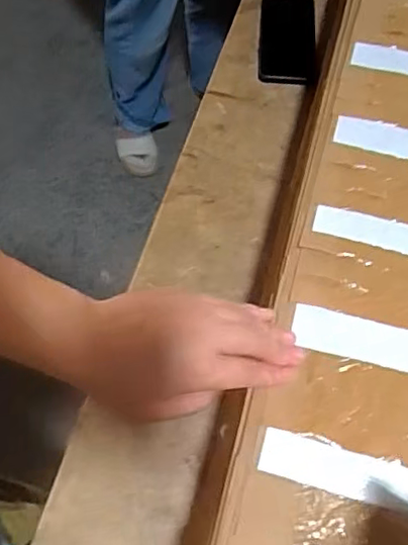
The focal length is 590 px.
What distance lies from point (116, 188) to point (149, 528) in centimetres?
91.1

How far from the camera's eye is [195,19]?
1.140 metres

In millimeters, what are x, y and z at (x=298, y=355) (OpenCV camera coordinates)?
(66, 56, 418)

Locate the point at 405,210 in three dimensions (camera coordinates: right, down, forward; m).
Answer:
(0.157, -0.048, 0.451)

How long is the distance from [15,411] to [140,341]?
42.35 inches

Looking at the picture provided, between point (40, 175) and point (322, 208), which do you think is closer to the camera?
point (322, 208)

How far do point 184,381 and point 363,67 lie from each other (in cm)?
32.5

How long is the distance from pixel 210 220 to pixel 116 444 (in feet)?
0.826

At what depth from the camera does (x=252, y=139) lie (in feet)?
2.319

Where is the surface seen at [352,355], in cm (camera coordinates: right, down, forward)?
(10.3, 5.6, 41.4)

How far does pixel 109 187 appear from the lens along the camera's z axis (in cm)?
136.6

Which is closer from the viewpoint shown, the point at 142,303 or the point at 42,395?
the point at 142,303

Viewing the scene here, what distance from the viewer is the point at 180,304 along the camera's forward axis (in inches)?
14.65

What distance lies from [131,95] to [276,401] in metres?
0.981

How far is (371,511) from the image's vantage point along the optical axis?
0.378 m

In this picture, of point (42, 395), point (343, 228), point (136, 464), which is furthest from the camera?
point (42, 395)

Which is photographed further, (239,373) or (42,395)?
(42,395)

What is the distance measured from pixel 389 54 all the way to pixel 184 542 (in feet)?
1.557

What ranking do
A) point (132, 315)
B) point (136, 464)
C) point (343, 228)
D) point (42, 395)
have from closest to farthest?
point (132, 315) → point (343, 228) → point (136, 464) → point (42, 395)

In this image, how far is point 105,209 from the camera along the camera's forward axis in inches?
53.49

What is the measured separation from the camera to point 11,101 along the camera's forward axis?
142.7 centimetres

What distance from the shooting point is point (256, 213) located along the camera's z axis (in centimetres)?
67.4

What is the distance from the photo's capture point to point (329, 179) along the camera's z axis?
0.464m
